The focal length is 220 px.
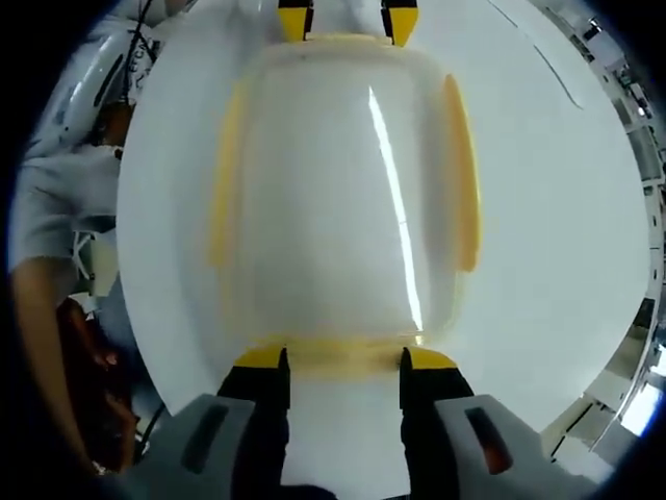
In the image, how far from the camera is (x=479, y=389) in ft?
0.40

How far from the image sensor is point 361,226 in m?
0.12

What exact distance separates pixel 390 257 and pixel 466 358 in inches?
3.54

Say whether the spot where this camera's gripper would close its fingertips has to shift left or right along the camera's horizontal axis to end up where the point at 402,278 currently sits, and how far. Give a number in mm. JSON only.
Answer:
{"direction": "right", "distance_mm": 20}

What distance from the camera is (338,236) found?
118 mm

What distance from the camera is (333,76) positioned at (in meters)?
0.12

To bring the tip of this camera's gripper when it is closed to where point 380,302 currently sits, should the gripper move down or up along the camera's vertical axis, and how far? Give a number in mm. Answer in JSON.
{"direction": "up", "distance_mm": 28}

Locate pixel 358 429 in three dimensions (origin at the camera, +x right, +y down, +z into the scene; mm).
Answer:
(10, 127, 121)

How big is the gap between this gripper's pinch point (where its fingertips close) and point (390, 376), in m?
0.03

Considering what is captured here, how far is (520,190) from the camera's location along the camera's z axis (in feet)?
0.39

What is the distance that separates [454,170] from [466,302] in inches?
3.24

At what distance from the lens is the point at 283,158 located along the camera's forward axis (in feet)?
0.38

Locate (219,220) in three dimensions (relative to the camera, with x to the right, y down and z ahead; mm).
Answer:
(-77, -20, 117)

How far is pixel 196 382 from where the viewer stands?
4.70 inches

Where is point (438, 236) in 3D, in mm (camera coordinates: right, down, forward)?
(54, -9, 118)

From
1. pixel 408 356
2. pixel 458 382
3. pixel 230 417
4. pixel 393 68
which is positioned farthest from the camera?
pixel 393 68

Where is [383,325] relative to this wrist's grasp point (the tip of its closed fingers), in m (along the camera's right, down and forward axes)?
(0.011, -0.014, -0.009)

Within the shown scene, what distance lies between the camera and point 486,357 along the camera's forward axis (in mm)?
120

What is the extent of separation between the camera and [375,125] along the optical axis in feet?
0.38

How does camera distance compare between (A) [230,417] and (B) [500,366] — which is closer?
(A) [230,417]

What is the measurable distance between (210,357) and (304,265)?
3.82 inches

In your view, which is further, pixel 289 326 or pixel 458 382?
pixel 289 326

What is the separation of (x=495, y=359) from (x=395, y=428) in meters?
0.09

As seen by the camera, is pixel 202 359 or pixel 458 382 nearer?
pixel 458 382

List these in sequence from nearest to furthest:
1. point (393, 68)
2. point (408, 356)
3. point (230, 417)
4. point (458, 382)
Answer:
point (230, 417) < point (458, 382) < point (408, 356) < point (393, 68)

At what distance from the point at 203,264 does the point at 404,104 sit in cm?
16.4
